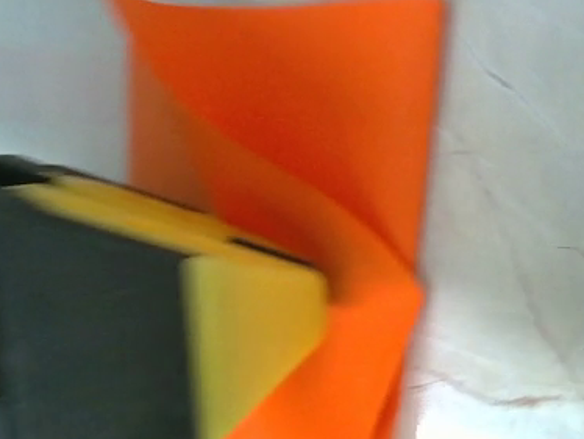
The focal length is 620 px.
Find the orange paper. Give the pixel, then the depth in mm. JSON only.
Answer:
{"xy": [308, 105], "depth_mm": 140}

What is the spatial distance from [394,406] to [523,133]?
0.064 meters

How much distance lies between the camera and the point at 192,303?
0.102 metres

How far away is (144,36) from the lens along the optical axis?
16.9cm

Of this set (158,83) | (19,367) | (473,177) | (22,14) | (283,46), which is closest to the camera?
(19,367)

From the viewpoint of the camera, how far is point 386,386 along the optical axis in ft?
0.440

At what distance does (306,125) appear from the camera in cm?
14.1

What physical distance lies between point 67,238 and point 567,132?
87 millimetres

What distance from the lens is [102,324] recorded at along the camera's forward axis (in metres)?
0.098

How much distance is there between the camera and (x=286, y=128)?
14.5cm

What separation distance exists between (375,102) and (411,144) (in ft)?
0.039

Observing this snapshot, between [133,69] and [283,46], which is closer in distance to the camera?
[283,46]

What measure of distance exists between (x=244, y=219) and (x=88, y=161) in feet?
0.216

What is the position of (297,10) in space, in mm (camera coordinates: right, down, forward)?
(1, -46, 140)

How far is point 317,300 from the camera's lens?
12.7 centimetres

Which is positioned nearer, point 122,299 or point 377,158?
point 122,299

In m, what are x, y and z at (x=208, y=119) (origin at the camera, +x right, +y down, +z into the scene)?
(-0.021, -0.025, 0.159)

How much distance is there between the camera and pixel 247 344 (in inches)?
4.35
